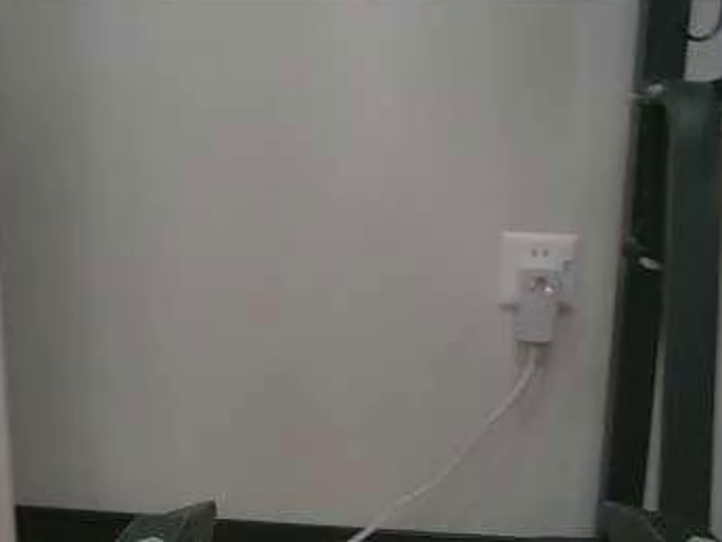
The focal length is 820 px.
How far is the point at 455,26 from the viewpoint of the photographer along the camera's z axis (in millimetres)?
906

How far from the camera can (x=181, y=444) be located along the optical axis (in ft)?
3.300

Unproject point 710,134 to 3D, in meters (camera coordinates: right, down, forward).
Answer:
(0.279, -0.108, 0.657)

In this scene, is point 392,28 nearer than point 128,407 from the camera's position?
Yes

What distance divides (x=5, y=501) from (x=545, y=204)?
634 millimetres

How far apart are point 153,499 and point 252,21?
58.8 cm

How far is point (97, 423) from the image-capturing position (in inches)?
39.90

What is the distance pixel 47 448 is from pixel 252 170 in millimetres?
442

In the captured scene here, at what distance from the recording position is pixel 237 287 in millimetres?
971

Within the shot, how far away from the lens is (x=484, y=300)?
94.2 cm

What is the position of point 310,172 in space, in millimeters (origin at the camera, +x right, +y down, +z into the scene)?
(-57, -110, 944)

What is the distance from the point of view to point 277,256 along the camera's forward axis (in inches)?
37.84

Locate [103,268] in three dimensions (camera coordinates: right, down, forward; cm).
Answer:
(-30.8, -0.1, 98.4)

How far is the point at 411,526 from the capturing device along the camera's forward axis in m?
0.987

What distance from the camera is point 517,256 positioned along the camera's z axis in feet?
3.032

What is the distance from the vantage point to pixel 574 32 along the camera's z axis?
2.935ft

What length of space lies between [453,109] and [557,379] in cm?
33.1

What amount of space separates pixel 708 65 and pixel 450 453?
0.519 meters

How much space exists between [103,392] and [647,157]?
2.238 feet
